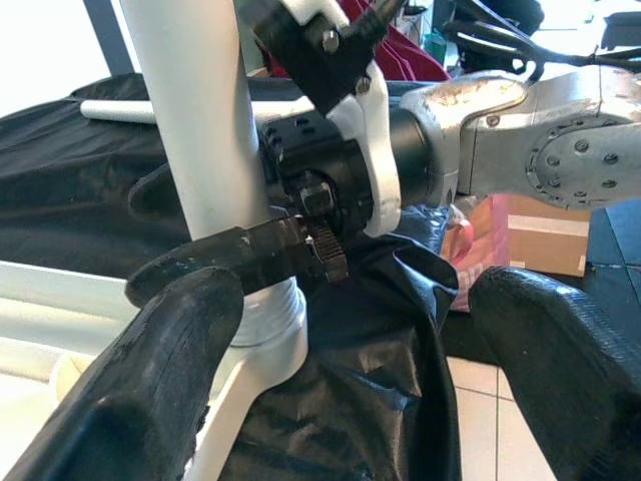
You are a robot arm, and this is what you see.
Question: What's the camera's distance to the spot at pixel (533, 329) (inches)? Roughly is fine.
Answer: 3 in

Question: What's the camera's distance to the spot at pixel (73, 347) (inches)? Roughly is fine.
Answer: 9 in

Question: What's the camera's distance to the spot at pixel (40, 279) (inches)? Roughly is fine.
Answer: 10 in

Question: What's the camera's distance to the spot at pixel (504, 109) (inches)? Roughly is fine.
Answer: 7 in

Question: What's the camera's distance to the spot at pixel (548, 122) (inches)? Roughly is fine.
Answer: 7 in

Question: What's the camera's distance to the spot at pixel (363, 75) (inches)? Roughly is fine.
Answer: 6 in

